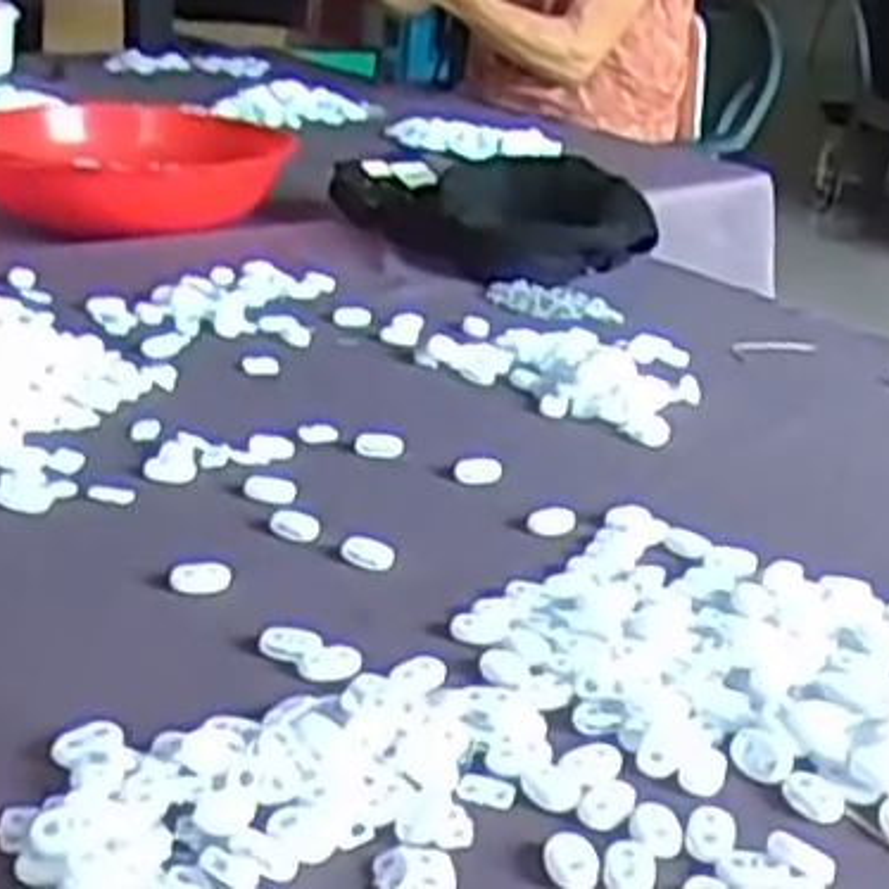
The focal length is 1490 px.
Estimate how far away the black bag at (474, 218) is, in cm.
108.4
